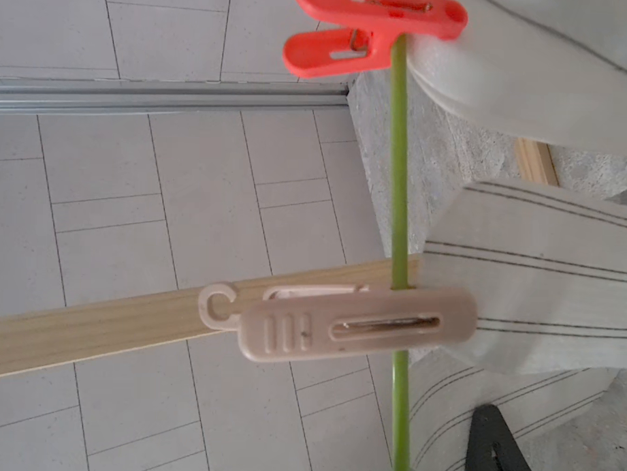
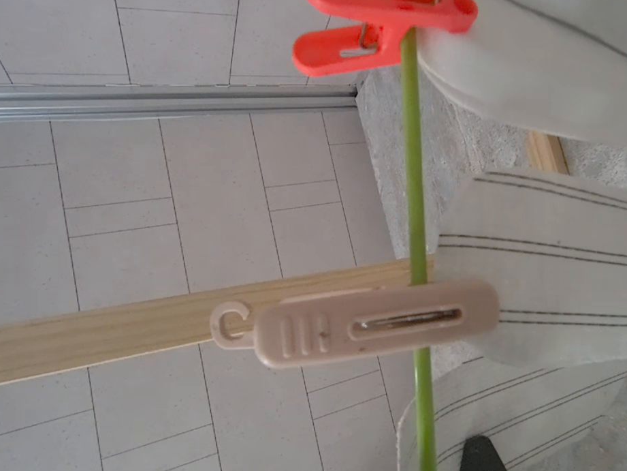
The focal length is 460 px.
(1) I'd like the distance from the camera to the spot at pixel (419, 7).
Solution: 11.3 cm.
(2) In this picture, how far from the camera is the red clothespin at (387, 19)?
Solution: 11.3 cm.
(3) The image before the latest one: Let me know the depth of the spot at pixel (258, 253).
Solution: 75.1 cm.
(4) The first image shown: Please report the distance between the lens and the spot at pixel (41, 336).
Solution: 27.1 cm.
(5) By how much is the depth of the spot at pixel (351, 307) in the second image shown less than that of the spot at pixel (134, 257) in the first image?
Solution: 61.1 cm.
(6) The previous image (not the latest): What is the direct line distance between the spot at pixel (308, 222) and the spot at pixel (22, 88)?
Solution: 40.5 cm.
